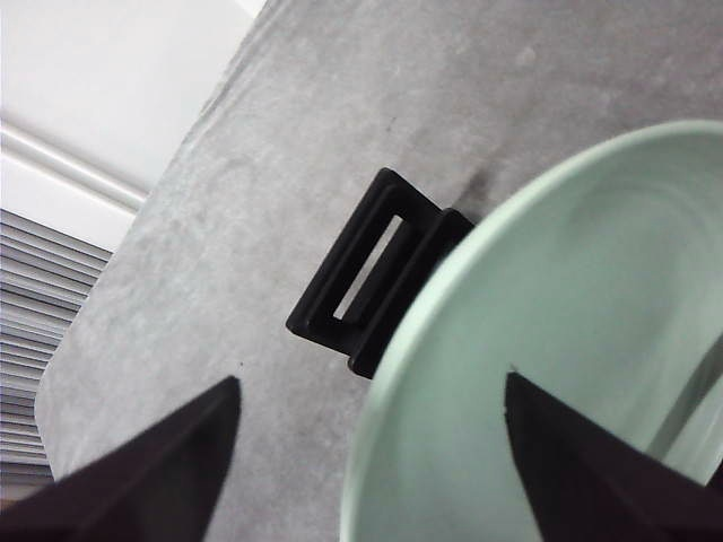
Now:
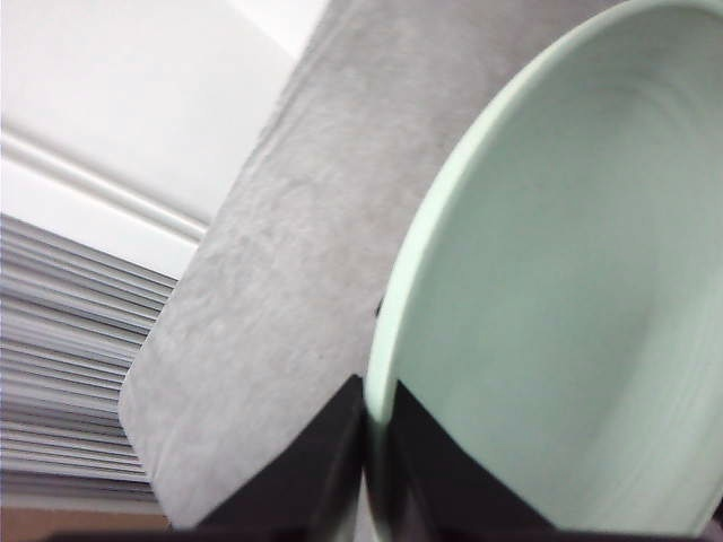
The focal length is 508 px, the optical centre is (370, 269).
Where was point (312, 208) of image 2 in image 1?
[248, 193]
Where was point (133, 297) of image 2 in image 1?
[82, 277]
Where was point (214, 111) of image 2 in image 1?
[175, 82]
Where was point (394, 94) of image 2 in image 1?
[345, 69]
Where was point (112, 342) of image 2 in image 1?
[57, 324]
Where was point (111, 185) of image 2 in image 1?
[58, 156]
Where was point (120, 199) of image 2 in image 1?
[68, 171]
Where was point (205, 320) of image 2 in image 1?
[127, 311]
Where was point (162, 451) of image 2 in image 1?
[70, 456]
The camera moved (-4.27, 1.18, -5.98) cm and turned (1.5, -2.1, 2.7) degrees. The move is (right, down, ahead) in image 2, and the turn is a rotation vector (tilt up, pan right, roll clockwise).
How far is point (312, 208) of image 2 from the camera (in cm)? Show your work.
In image 1: (248, 193)
Lens distortion: small
With the camera's turn undone = (248, 193) rotated by (-1.5, 2.1, -2.7) degrees = (265, 212)
Shift in x = 265 - 312 = -47 px
Pixels from centre = 265 - 370 = -105 px
Depth = (focal length * move right - pixels from centre * move ahead) / shift = (508 * (-4.27) - (-105) * (-5.98)) / (-47) = (-2169.16 - 627.9) / (-47) = -2797.06 / (-47) = 59.5 cm
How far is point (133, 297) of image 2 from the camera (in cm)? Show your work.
In image 1: (82, 277)
Lens distortion: small
With the camera's turn undone = (82, 277) rotated by (-1.5, 2.1, -2.7) degrees = (107, 303)
Shift in x = 107 - 133 = -26 px
Pixels from centre = 107 - 370 = -263 px
Depth = (focal length * move right - pixels from centre * move ahead) / shift = (508 * (-4.27) - (-263) * (-5.98)) / (-26) = (-2169.16 - 1572.74) / (-26) = -3741.9 / (-26) = 143.9 cm
